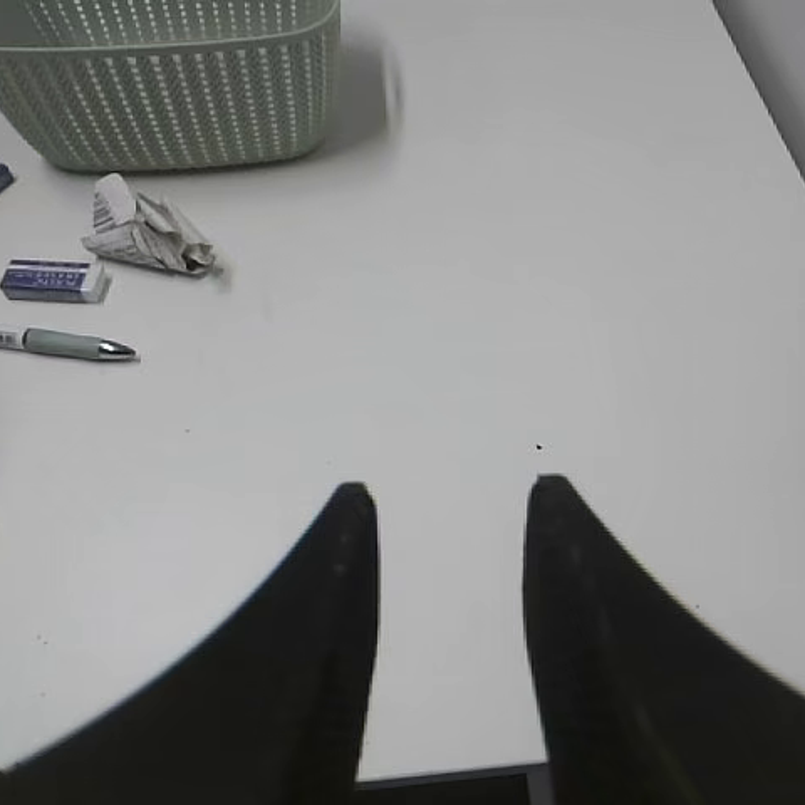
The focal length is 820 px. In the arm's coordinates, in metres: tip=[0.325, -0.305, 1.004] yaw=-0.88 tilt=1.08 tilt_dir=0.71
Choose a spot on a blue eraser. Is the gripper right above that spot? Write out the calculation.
Blue eraser: at (54, 279)
Where the gripper would land: below the image
Error right in the image ≈ -0.210 m
Error up in the image ≈ 0.253 m
Image right, in the arm's axes = (cos(yaw), sin(yaw)) = (cos(-0.88), sin(-0.88)) = (0.637, -0.771)
Image up, in the arm's axes = (-sin(yaw), cos(yaw)) = (0.771, 0.637)
Move = error right × image right + error up × image up = -0.210 × (0.637, -0.771) + 0.253 × (0.771, 0.637) = (0.061, 0.323) m
Target = tip + move = (0.325, -0.305) + (0.061, 0.323) = (0.386, 0.018) m
Distance to move = √(0.061² + 0.323²) = 0.329 m
Lined up (within 0.02 m)? 0.329 ≥ 0.02, so no
